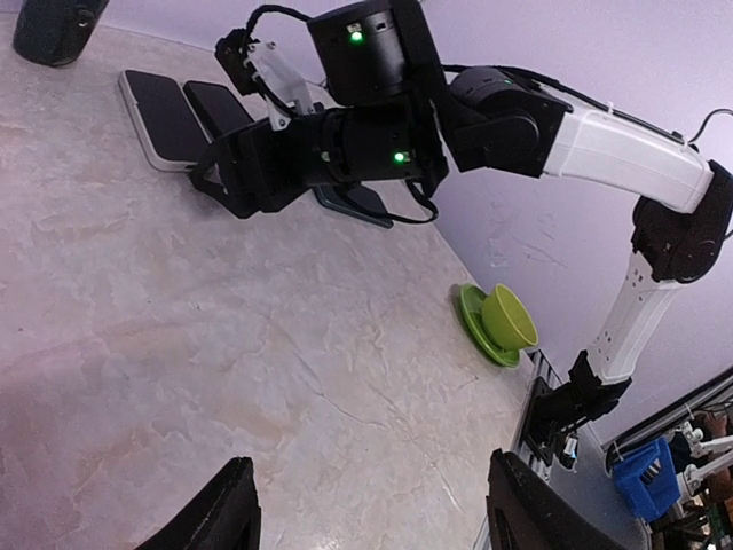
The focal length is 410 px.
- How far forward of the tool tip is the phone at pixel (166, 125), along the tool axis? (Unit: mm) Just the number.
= 302
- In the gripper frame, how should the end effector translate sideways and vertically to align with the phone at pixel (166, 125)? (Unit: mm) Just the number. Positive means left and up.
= (191, 68)
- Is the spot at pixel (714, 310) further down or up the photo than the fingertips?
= up
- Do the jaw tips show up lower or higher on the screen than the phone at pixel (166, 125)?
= lower
